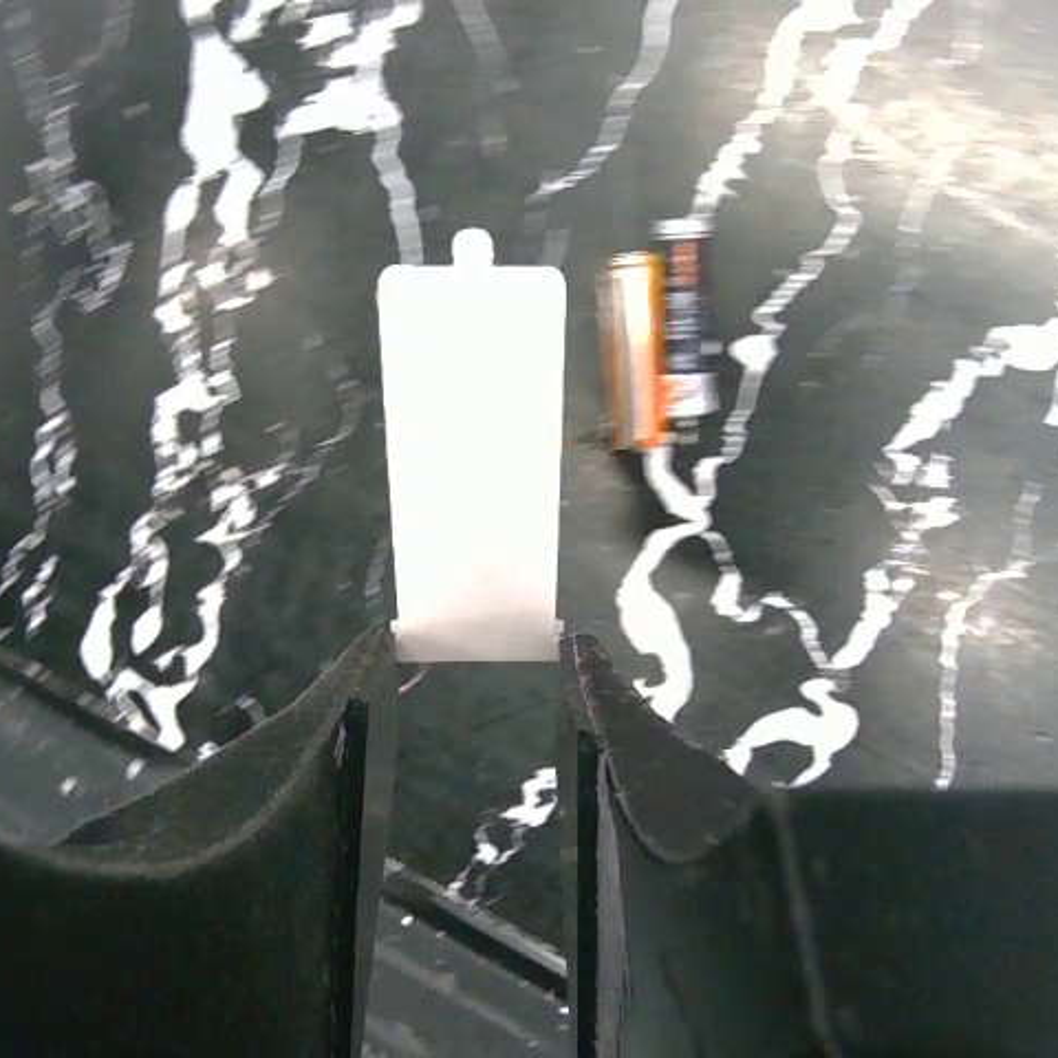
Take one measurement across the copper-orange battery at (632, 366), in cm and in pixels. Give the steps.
True size ~ 4.2 cm
Edge pixels: (628, 254), (635, 448)
Size in the image = sqrt((635 - 628)**2 + (448 - 254)**2) = 194 px
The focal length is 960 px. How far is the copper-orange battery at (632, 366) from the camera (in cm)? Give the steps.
Depth = focal length * true size / size in the image = 960 * 4.2 / 194 = 20.8 cm
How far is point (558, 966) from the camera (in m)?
0.276
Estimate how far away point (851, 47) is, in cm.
18.9
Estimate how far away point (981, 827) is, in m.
0.033
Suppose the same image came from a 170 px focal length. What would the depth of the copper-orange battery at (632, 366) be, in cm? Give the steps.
Depth = focal length * true size / size in the image = 170 * 4.2 / 194 = 3.7 cm
